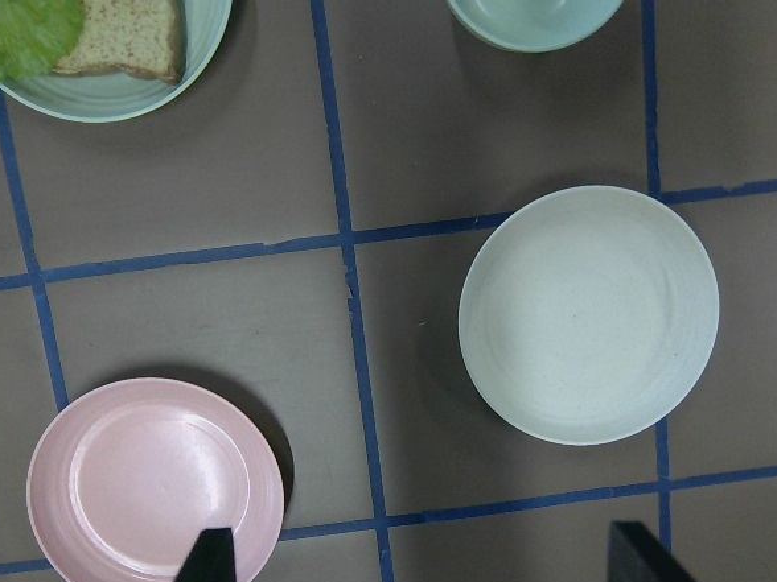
Estimate how much forward motion is left before the fingertips draw even with the white plate at (x=591, y=296). Give it in centimeters. No need to be exact. Spell it out. thirty-three centimetres
Along the gripper's pointing direction, would the pink plate at (x=147, y=462) lie beyond a 51 centimetres advance? no
Operator question: is the pink plate at (x=147, y=462) on the right of the gripper? no
Operator check: the white plate at (x=591, y=296) left or right of TCP? right
How far above or below the gripper's pointing line is the white plate at (x=591, y=296) in the wrist camera image (centimeters)? No need to be exact. Spell it out. four centimetres up
